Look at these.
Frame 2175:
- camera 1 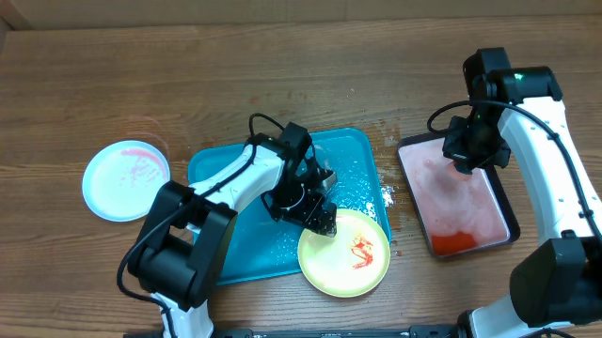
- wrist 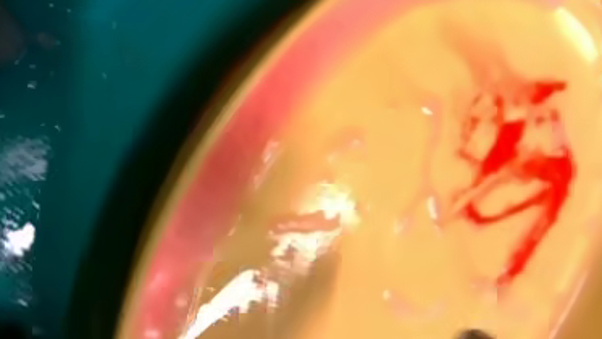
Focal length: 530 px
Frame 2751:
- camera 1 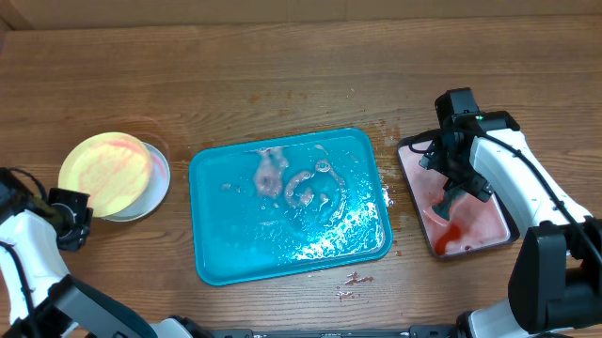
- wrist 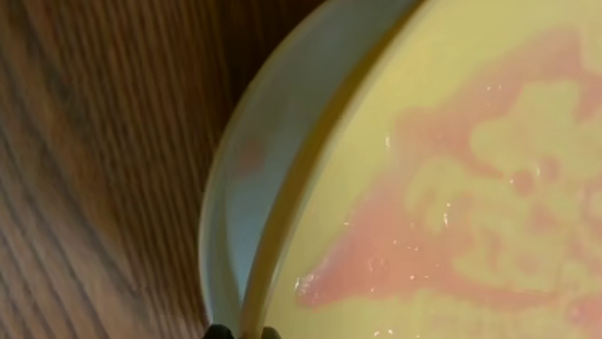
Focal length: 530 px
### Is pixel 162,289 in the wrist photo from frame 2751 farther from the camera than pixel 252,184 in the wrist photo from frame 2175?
Yes

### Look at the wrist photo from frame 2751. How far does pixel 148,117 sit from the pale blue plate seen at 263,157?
Around 42 millimeters

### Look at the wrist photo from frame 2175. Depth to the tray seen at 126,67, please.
Around 82 millimeters

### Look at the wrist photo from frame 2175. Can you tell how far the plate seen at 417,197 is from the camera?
Around 133 millimeters

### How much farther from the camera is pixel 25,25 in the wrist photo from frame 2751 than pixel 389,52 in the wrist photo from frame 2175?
33 millimeters

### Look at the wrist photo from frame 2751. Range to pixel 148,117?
Around 165 millimeters

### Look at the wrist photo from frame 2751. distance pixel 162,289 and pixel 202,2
Around 100 millimeters

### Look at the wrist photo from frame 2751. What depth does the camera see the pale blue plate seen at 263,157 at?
Around 154 millimeters

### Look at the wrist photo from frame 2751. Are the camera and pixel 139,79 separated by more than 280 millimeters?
No

